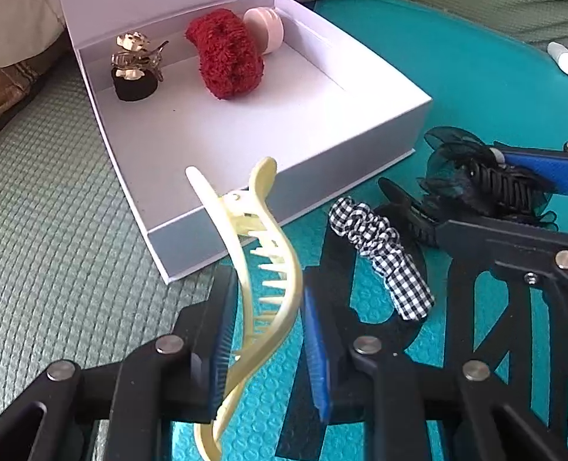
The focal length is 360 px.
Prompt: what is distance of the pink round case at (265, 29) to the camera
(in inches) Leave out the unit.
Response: 12.5

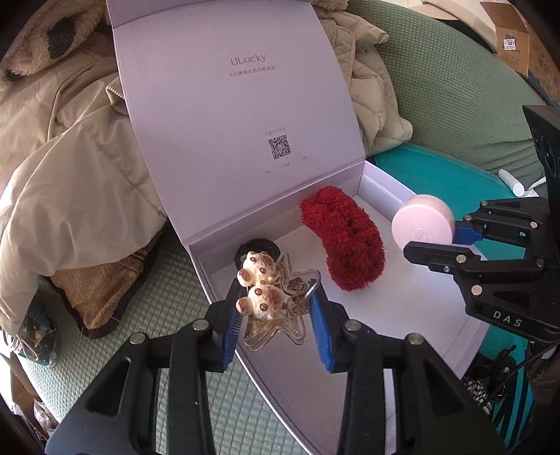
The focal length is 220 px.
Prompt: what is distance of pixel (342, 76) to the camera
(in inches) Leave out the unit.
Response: 7.9

